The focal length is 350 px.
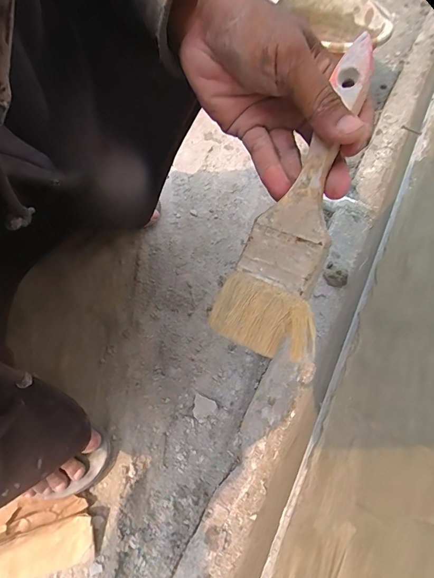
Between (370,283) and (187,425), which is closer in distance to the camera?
(370,283)

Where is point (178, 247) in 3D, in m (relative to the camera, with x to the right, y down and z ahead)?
(-0.068, -0.074, 0.625)

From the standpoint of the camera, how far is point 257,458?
413 millimetres

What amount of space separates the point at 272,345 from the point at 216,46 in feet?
0.591

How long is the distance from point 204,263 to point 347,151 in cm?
41.7

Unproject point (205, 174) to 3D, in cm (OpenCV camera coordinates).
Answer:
(-2.3, -22.9, 70.8)

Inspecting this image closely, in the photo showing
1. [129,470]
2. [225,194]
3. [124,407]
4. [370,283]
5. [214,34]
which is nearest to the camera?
[214,34]

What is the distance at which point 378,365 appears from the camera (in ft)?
0.893

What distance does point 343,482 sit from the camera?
22.7 cm

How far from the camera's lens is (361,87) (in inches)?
8.34

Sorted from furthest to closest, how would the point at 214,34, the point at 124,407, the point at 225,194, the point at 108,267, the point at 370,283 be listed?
the point at 225,194
the point at 108,267
the point at 124,407
the point at 370,283
the point at 214,34

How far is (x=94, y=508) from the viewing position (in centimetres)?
43.6

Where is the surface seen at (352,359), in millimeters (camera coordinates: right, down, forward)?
(102, 53, 267)

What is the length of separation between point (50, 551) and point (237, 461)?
0.235m

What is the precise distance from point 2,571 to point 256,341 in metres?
0.429

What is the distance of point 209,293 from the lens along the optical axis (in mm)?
577

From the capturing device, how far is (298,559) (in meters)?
0.209

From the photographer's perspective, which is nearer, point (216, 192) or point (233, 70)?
point (233, 70)

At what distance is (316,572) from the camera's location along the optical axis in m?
0.207

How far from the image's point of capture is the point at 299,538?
0.700 ft

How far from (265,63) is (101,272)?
45.4 cm

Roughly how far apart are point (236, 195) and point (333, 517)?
572 millimetres

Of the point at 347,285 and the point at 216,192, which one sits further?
the point at 216,192
